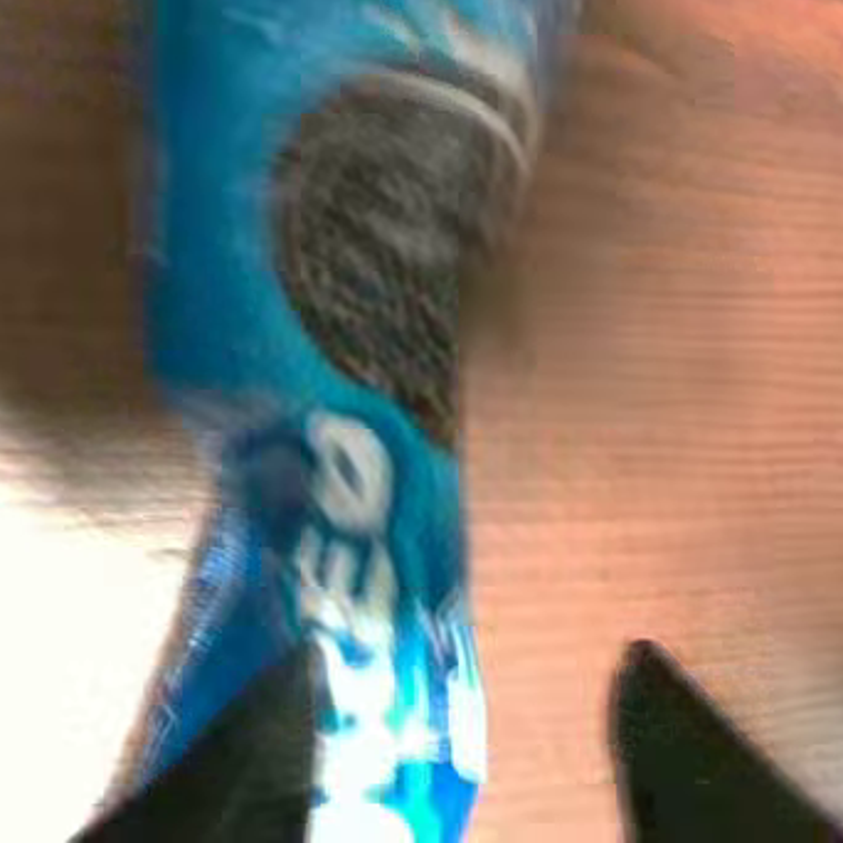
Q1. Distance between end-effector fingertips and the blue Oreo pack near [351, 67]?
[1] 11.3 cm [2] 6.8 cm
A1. 2

